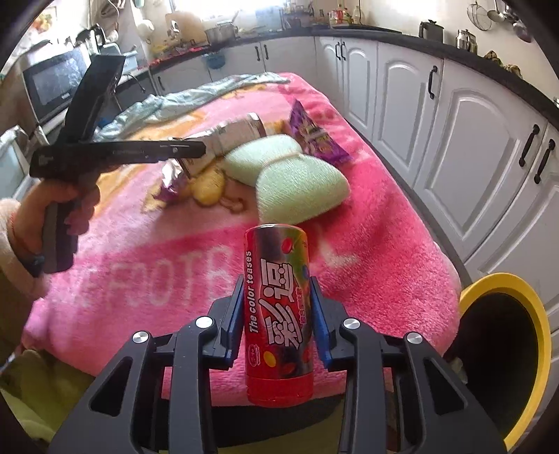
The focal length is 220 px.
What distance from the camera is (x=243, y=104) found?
0.403 metres

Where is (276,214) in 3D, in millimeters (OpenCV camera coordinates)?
(-1, -12, 163)

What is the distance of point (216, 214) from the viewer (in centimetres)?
20.7

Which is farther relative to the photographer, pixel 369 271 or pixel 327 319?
pixel 369 271

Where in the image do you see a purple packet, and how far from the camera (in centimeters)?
[314, 133], 21.6 centimeters

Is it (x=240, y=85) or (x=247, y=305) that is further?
(x=240, y=85)

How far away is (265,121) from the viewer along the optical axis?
32.5cm

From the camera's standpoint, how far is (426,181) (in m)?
0.696

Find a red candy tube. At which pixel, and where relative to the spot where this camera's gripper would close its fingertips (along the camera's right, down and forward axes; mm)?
(276, 314), offset (-2, 1, -39)

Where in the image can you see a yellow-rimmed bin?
[507,353]

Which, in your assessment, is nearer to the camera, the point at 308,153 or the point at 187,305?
the point at 187,305

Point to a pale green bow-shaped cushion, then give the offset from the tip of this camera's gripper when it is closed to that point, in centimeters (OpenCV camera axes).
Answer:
(287, 175), offset (0.6, -8.2, 4.6)

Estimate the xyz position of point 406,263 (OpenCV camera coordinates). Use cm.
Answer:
(10.0, 2.7, 14.5)

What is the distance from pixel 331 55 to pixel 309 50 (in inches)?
11.51

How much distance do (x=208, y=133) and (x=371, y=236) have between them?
0.657 feet

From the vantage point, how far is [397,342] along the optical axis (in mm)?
70

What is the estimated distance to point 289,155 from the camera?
0.190 metres

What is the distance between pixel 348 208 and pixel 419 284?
0.288 ft

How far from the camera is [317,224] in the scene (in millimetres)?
176

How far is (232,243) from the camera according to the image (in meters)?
0.182

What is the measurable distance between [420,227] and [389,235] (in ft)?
0.119
